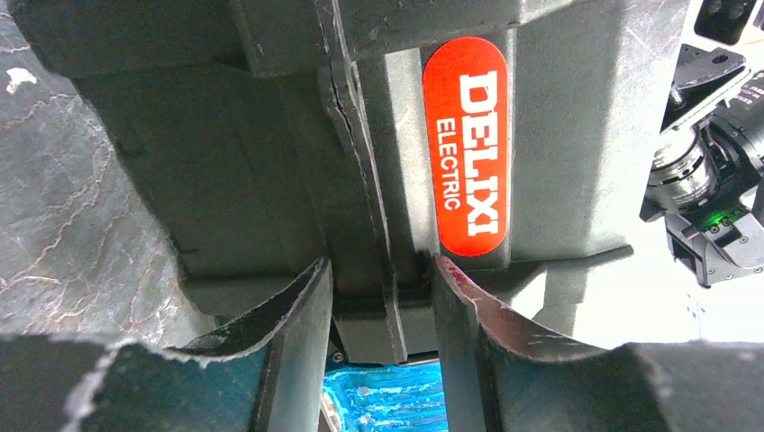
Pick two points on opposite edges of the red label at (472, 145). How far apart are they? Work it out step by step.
Real span ≈ 2.6 cm
Edge pixels: (430, 147), (508, 145)
Span in the image = √((508 - 430)² + (147 - 145)²) = 78 px
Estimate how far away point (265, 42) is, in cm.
9.7
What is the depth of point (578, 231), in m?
0.150
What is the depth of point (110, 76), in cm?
12.4
